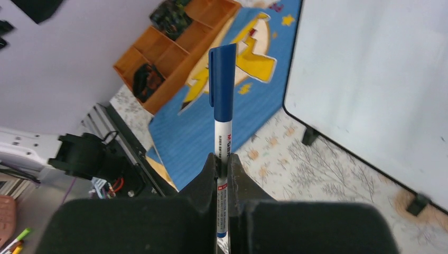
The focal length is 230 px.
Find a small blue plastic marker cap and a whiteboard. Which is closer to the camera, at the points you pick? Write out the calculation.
Small blue plastic marker cap: pixel (221, 54), depth ≈ 11.1 cm
Whiteboard: pixel (367, 87), depth ≈ 26.4 cm
Compare the depths: 11.1 < 26.4
Answer: small blue plastic marker cap
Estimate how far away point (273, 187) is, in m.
0.378
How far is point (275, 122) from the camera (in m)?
0.426
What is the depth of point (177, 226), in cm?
3.1
